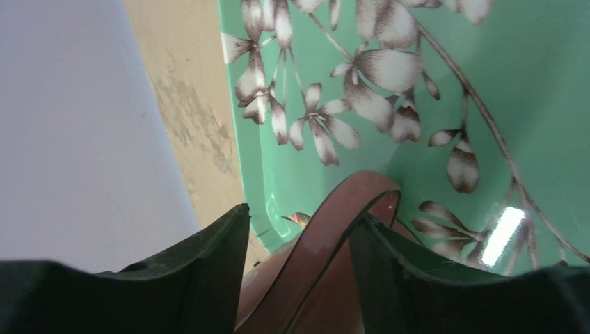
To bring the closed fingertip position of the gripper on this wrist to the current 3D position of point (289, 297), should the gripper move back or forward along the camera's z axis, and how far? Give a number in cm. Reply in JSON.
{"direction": "back", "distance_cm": 3.6}

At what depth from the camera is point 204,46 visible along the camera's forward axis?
238mm

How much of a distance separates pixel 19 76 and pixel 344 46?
0.365 meters

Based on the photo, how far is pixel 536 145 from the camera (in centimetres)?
10.2

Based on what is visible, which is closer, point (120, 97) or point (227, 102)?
point (227, 102)

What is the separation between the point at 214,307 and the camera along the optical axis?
8.2 centimetres

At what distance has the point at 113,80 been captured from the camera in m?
0.380

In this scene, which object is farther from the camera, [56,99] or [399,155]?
[56,99]

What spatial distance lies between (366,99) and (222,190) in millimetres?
263

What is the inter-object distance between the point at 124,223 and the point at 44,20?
300 millimetres

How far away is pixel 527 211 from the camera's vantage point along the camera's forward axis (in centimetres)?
11.4

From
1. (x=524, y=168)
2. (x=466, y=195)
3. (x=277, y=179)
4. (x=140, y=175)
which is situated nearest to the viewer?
(x=524, y=168)

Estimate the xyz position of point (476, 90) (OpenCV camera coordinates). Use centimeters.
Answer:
(6.3, -2.9, 10.7)

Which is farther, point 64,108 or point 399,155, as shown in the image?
point 64,108

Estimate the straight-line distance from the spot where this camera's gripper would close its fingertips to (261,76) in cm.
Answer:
10.2

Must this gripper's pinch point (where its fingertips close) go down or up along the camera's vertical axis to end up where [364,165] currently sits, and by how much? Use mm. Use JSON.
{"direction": "up", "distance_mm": 29}

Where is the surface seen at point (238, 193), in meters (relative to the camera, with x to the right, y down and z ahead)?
(-0.067, 0.024, 0.331)

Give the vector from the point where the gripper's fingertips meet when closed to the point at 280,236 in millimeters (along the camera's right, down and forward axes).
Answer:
(-17, 37, 145)

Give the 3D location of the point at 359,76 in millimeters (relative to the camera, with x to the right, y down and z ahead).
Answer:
(27, -44, 141)

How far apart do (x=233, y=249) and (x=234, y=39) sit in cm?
13.1

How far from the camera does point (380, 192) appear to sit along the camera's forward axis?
5.08 inches

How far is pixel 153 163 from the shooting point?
473mm

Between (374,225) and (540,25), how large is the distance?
0.078 m

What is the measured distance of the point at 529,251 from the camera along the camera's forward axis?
12.0cm

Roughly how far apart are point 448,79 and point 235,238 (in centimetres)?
9.8

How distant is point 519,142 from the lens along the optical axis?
0.105 m

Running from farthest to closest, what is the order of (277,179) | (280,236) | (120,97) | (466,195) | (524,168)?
(120,97) → (280,236) → (277,179) → (466,195) → (524,168)
